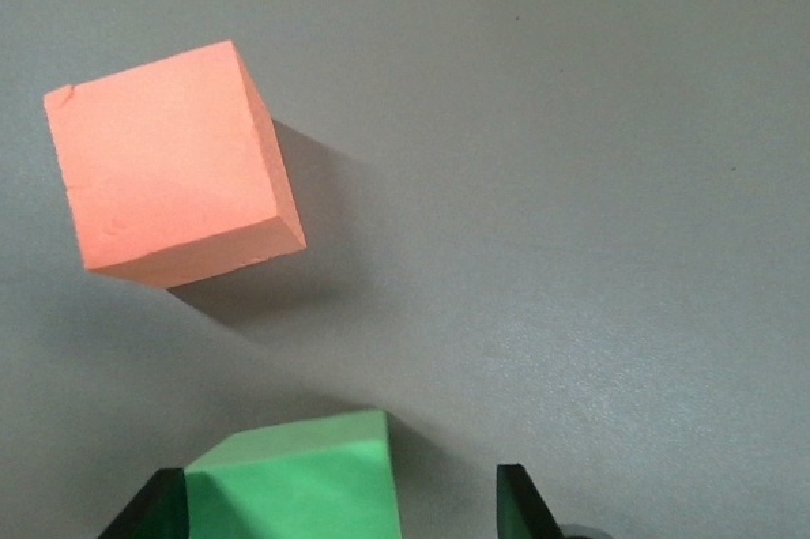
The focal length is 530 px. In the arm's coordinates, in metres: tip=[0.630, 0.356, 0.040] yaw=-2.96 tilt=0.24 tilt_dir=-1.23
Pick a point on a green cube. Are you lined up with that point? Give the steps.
Green cube: pixel (294, 521)
Spot straight below the gripper: (342, 475)
Offset right in the image ~ -0.012 m
Offset up in the image ~ -0.008 m
Image right, in the arm's axes = (cos(yaw), sin(yaw)) = (cos(-2.96), sin(-2.96)) = (-0.984, -0.181)
Image up, in the arm's axes = (-sin(yaw), cos(yaw)) = (0.181, -0.984)
Move = offset right * image right + offset up * image up = -0.012 * (-0.984, -0.181) + (-0.008) * (0.181, -0.984) = (0.010, 0.010) m
Goal = tip + move = (0.630, 0.356) + (0.010, 0.010) = (0.640, 0.366) m
Distance to move = sqrt(0.010**2 + 0.010**2) = 0.014 m
Lined up (within 0.02 m)? 0.014 < 0.02, so yes
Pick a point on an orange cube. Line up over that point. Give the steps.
Orange cube: pixel (169, 164)
Spot straight below the gripper: (342, 475)
Offset right in the image ~ -0.052 m
Offset up in the image ~ 0.096 m
Image right, in the arm's axes = (cos(yaw), sin(yaw)) = (cos(-2.96), sin(-2.96)) = (-0.984, -0.181)
Image up, in the arm's axes = (-sin(yaw), cos(yaw)) = (0.181, -0.984)
Move = offset right * image right + offset up * image up = -0.052 * (-0.984, -0.181) + 0.096 * (0.181, -0.984) = (0.069, -0.085) m
Goal = tip + move = (0.630, 0.356) + (0.069, -0.085) = (0.699, 0.271) m
Distance to move = sqrt(0.069**2 + (-0.085)**2) = 0.109 m
Lined up before the move (within 0.02 m)? 0.109 >= 0.02, so no
